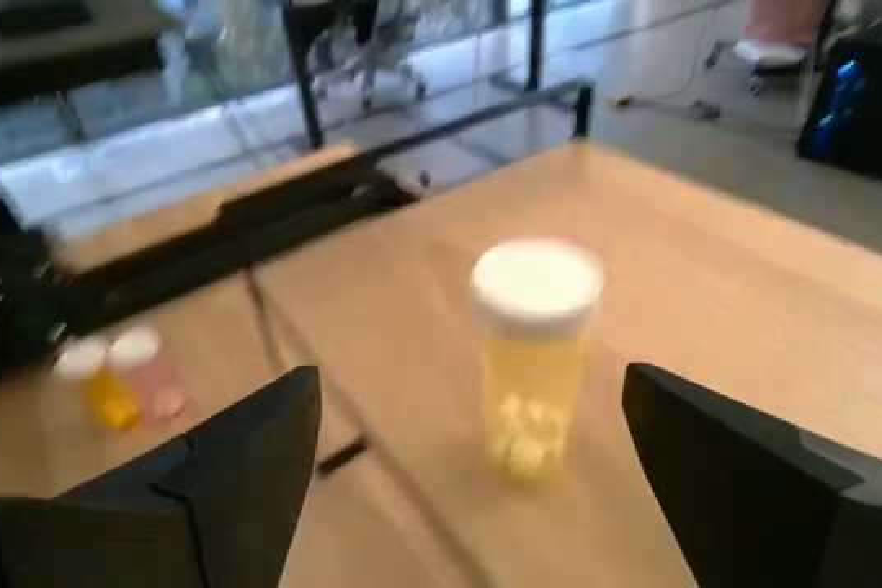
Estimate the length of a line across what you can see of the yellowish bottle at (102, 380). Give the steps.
Actual size ≈ 6.3 cm
Edges: (69, 346), (138, 417)
Apparent size = √((138 − 69)² + (417 − 346)²) = 99 px
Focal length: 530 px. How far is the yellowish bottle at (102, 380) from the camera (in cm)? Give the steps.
Distance = focal length × actual size ÷ apparent size = 530 × 6.3 ÷ 99 = 33.7 cm
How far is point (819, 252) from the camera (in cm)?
20.0
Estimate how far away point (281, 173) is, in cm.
61.5
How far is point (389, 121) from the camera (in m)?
2.861
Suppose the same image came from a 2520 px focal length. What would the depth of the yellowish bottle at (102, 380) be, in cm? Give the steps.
Distance = focal length × actual size ÷ apparent size = 2520 × 6.3 ÷ 99 = 160.4 cm
